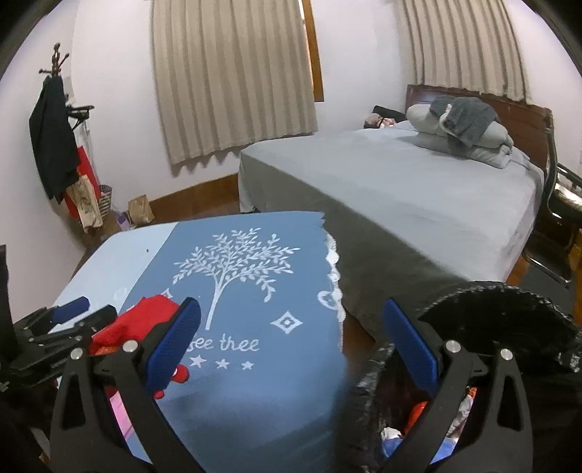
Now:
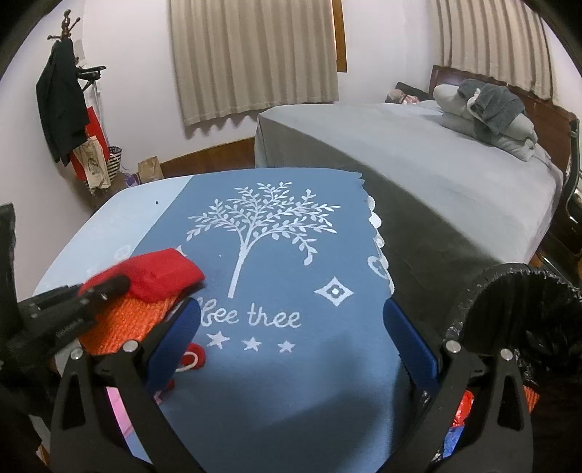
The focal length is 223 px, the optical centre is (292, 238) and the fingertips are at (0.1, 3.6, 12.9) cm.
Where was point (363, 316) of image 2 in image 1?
[309, 341]
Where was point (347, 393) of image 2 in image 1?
[295, 402]
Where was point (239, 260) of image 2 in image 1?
[214, 300]
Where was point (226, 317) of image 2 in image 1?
[203, 344]
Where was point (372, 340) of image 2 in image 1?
[317, 361]
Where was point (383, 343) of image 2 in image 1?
[327, 363]
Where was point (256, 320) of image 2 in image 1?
[226, 346]
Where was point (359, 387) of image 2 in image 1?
[304, 399]
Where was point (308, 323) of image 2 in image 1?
[264, 347]
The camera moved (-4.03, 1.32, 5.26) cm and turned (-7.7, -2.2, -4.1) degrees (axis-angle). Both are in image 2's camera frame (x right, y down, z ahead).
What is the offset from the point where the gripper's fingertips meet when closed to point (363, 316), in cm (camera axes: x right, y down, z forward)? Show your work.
Same point in image 1: (309, 341)
Lens distortion: too large to triangulate
Depth by eye ≈ 17.1 cm
Right of the camera ≈ 5.9 cm
Down from the camera ≈ 6.5 cm
Offset = (right, down, depth) - fingertips = (5.9, 6.5, 17.1) - (0.1, 3.6, 12.9) = (5.8, 2.9, 4.2) cm
Would the fingertips close on that exact spot? no
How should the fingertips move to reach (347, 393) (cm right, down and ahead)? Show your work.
Same point in image 1: (295, 402)
Lens distortion: too large to triangulate
Depth by eye ≈ 12.4 cm
Right of the camera ≈ 3.8 cm
Down from the camera ≈ 10.7 cm
Offset = (right, down, depth) - fingertips = (3.8, 10.7, 12.4) - (0.1, 3.6, 12.9) = (3.7, 7.1, -0.5) cm
Would the fingertips close on that exact spot? no
